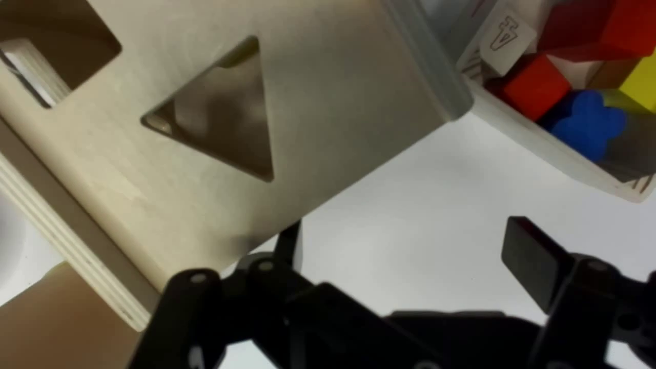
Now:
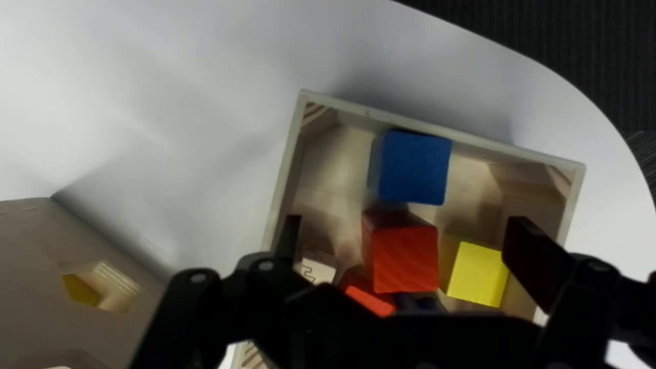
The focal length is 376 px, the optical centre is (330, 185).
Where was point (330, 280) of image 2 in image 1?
[527, 44]
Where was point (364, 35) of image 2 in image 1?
out of view
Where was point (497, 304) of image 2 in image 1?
[651, 112]
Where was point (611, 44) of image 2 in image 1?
out of view
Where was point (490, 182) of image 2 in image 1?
out of view
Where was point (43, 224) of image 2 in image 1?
out of view
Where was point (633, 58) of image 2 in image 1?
out of view
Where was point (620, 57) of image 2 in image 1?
out of view
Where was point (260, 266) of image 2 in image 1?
on the gripper
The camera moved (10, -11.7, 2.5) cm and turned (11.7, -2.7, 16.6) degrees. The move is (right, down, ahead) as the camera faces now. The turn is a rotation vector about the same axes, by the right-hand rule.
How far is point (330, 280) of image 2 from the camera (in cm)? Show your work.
Same point in image 1: (527, 44)
Lens distortion: small
Corrected for the turn = (527, 44) rotated by (-11.7, 2.7, -16.6) degrees = (500, 74)
Shift in y = 74 - 280 = -206 px
Pixels from centre = 74 - 185 = -111 px
Depth = (focal length * move down - pixels from centre * move ahead) / shift = (376 * (-11.7) - (-111) * 2.5) / (-206) = (-4399.2 - (-277.5)) / (-206) = -4121.7 / (-206) = 20.0 cm
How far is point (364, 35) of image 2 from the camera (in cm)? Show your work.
Same point in image 1: out of view, so can't triangulate
Estimated depth ≈ 22.3 cm
